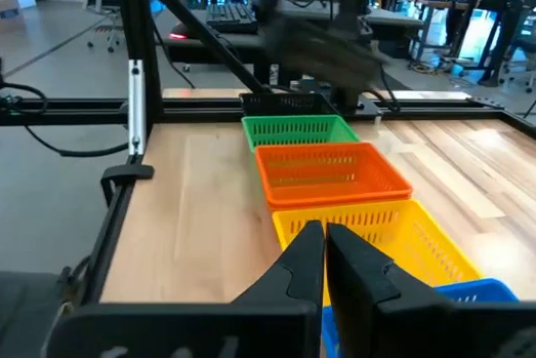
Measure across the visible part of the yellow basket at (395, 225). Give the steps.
Actual span: about 15.3 cm
Edge pixels: (288, 210), (464, 253)
Span in the image = sqrt((464 - 288)^2 + (253 - 210)^2) = 181 px
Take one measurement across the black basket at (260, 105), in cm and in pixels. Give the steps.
Actual span: about 15.2 cm
Edge pixels: (242, 104), (330, 104)
Span in the image = 330 - 242 = 88 px
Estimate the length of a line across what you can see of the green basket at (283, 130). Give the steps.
Actual span: about 15.1 cm
Edge pixels: (246, 134), (352, 130)
Span in the image = sqrt((352 - 246)^2 + (134 - 130)^2) = 106 px
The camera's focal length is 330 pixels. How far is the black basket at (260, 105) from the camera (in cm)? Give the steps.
Distance = focal length * actual span / span in the image = 330 * 15.2 / 88 = 57.0 cm
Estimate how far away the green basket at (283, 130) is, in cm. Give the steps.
Distance = focal length * actual span / span in the image = 330 * 15.1 / 106 = 47.0 cm
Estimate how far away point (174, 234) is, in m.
0.351
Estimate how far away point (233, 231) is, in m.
0.363
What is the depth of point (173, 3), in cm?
48.2
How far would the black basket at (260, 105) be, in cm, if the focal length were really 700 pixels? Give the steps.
Distance = focal length * actual span / span in the image = 700 * 15.2 / 88 = 120.9 cm
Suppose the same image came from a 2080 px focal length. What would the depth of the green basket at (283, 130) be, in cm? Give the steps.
Distance = focal length * actual span / span in the image = 2080 * 15.1 / 106 = 296.3 cm
